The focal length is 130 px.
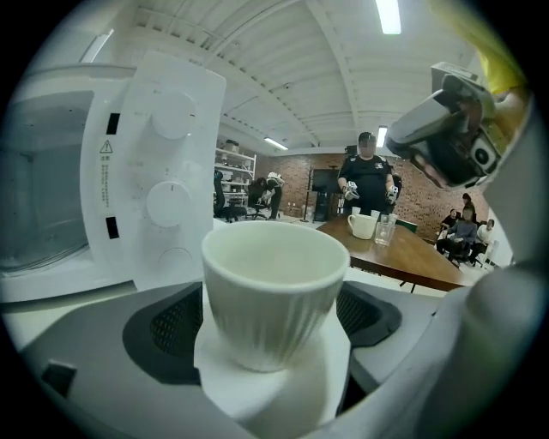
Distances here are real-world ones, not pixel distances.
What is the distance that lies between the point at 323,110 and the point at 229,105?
225.3 cm

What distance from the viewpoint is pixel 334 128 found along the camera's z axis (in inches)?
123.50

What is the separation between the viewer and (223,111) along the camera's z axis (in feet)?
8.673

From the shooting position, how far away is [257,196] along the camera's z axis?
3.604 metres

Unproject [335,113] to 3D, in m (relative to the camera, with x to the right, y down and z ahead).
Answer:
(1.465, -2.559, 2.432)

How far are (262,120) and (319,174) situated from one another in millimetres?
2335

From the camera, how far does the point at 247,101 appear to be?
231.4cm

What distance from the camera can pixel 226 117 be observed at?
295.3cm

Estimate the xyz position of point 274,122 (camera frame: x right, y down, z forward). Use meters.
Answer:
(-0.024, -2.845, 3.253)

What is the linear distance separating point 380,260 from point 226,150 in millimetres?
3925

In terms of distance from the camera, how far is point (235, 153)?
3311 millimetres

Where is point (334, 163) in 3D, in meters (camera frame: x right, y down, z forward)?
(2.094, -1.999, 4.145)

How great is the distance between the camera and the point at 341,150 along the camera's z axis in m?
3.956

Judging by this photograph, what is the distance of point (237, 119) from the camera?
3116 mm

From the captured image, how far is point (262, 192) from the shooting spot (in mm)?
3585
